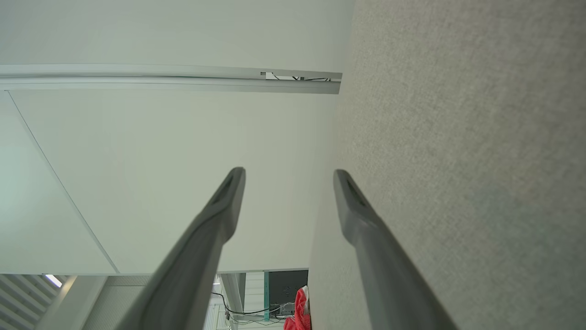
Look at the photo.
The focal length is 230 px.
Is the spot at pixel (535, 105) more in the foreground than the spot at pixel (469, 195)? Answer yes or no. yes
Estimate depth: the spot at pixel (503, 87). Roughly 10.4 cm from the viewpoint.
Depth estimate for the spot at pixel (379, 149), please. Close to 21.7 cm.
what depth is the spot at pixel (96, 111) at Approximately 65.8 cm.
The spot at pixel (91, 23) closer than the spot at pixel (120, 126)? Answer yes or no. yes
